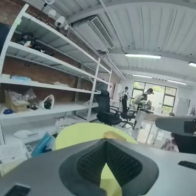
Distance of the table at 82,132 from camera < 2 m?
A) No B) Yes
B
Distance of the spot at pixel 64,45 from camera < 3 m?
A) Yes B) No
A
Distance of the spot at pixel 62,43 from camera < 0.6 m?
A) Yes B) No
B
Distance of the spot at pixel 46,113 from camera < 0.52 m?
A) Yes B) No
B
Distance of the spot at pixel 162,45 from camera < 0.8 m?
A) No B) Yes
A
Distance of the spot at pixel 75,60 from camera < 1 m?
A) Yes B) No
B
How far is the spot at pixel 139,39 from me, looking through this camera?
A) 2.1 m B) 1.1 m C) 0.6 m D) 0.3 m
A
